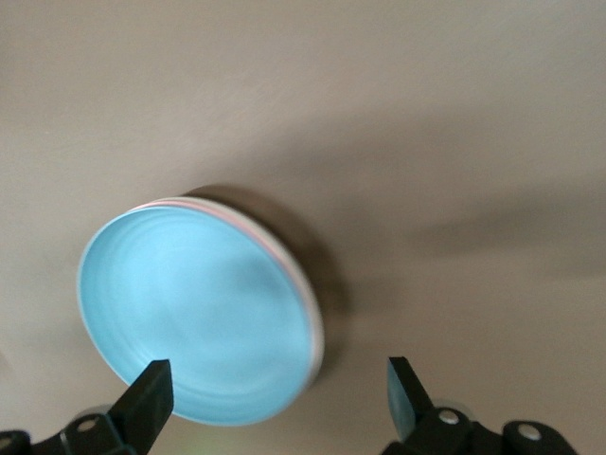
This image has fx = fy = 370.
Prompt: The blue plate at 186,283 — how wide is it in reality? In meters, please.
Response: 0.193 meters.

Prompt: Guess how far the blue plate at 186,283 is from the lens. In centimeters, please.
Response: 29.6 centimeters.

